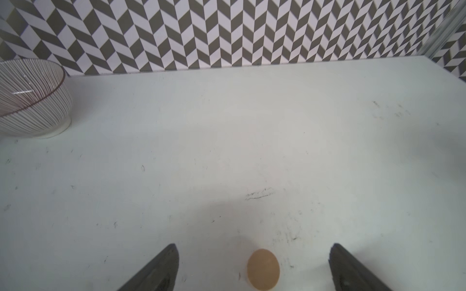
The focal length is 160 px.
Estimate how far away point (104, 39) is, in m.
0.30
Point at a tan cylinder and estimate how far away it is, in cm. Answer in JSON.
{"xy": [263, 268], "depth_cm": 14.3}
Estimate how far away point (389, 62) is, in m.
0.46
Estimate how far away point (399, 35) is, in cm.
47.0
